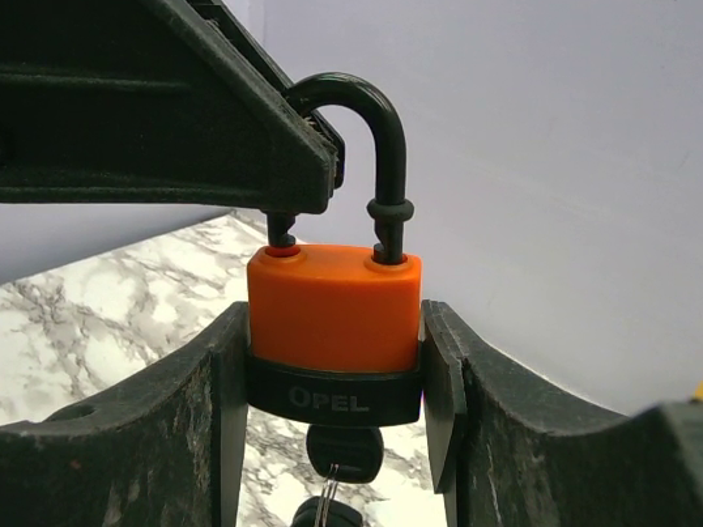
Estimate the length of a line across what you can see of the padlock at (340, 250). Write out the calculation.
Actual size ≈ 3.4 cm
Edge pixels: (259, 250), (401, 250)
Size in the image = 401 - 259 = 142 px
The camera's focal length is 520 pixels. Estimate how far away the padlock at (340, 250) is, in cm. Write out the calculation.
Depth = focal length · actual size / size in the image = 520 · 3.4 / 142 = 12.5 cm
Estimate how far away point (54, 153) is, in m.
0.107
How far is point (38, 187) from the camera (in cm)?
10.5
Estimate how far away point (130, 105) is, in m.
0.103
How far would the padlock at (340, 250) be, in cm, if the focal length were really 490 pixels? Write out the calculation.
Depth = focal length · actual size / size in the image = 490 · 3.4 / 142 = 11.7 cm
